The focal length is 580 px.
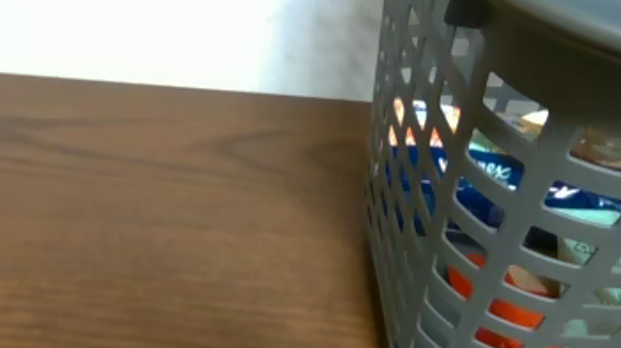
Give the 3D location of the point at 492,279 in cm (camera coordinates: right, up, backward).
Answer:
(7.6, -4.4, -23.9)

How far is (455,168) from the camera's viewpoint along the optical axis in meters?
0.237

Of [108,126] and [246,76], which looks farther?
[246,76]

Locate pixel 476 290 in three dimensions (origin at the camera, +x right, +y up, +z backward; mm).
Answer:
(72, -51, -249)

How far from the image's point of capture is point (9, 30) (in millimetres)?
565

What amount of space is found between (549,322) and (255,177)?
313mm

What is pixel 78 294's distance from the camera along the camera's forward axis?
0.386 meters

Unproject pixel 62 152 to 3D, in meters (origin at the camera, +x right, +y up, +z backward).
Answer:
(-0.219, 0.018, -0.502)

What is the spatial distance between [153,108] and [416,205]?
36.0cm

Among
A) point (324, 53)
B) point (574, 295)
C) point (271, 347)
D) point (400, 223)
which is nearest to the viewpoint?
point (574, 295)

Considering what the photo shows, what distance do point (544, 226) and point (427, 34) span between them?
10.4 cm

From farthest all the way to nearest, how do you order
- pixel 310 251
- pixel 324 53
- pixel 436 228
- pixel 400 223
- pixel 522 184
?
pixel 324 53 > pixel 310 251 > pixel 400 223 > pixel 436 228 > pixel 522 184

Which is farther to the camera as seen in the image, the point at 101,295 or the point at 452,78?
the point at 101,295

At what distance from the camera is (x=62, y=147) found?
0.506m

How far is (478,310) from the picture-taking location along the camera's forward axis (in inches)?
10.05

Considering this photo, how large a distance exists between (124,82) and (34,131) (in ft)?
0.381

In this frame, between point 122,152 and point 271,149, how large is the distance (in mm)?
135

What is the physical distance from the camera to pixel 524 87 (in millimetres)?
187

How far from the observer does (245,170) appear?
516 mm

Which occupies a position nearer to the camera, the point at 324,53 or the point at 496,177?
the point at 496,177

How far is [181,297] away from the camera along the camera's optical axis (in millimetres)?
396

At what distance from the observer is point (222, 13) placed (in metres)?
0.568

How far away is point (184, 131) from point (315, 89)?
15.4cm
